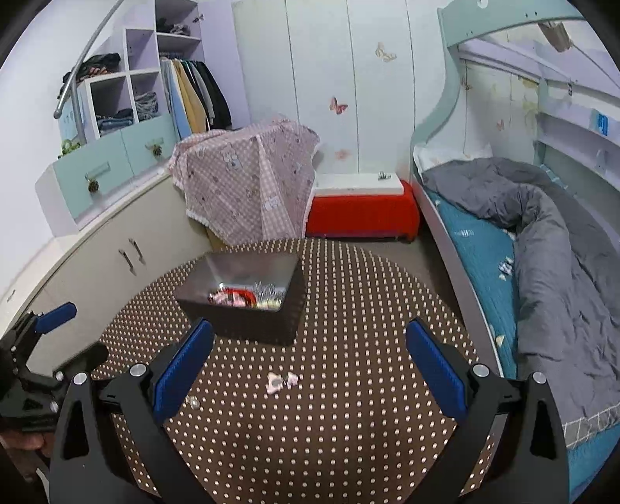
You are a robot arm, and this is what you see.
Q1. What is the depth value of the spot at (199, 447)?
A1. That's 16.4 cm.

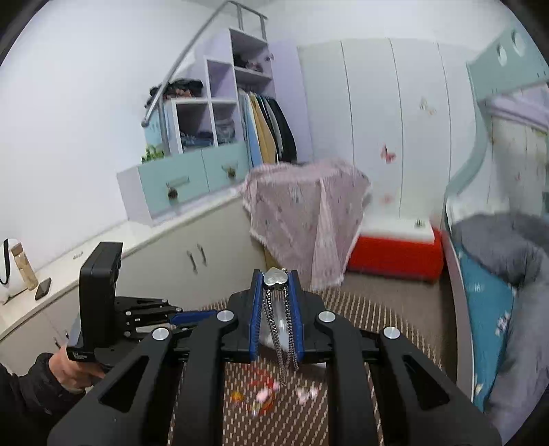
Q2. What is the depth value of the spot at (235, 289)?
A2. That's 122.6 cm.

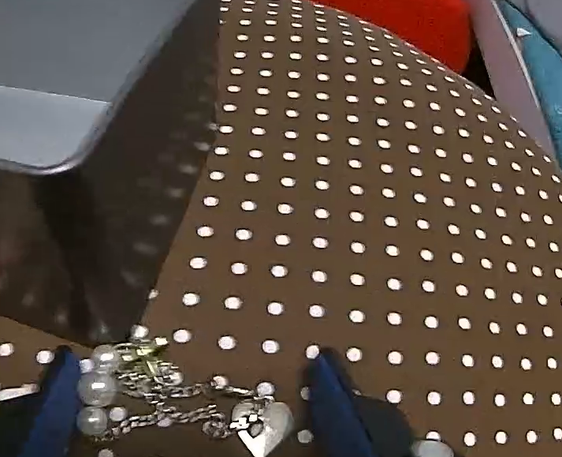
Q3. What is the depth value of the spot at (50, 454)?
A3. That's 7.9 cm.

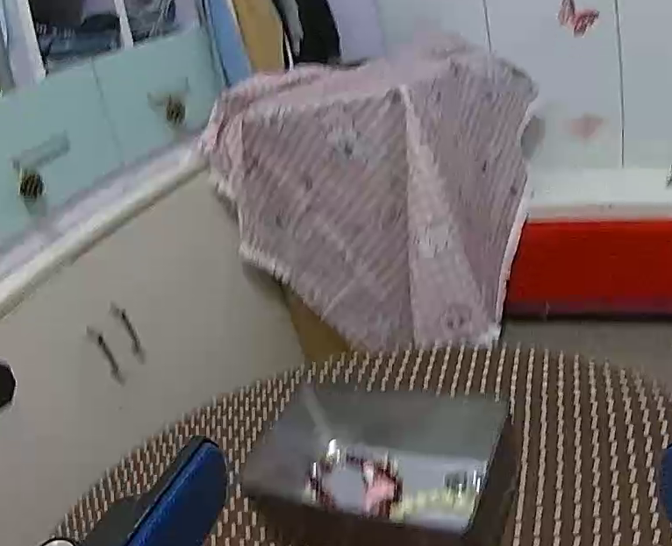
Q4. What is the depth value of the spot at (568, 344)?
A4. That's 142.1 cm.

